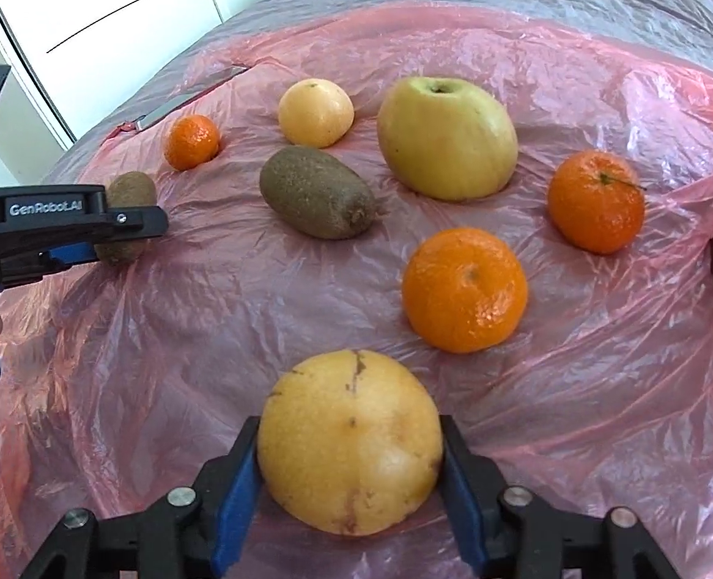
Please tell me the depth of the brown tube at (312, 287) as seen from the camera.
no brown tube in this image
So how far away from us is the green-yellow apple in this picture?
~157mm
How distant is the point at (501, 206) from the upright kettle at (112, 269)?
not found
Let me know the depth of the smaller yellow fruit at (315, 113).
~221mm
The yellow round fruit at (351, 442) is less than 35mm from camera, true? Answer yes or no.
no
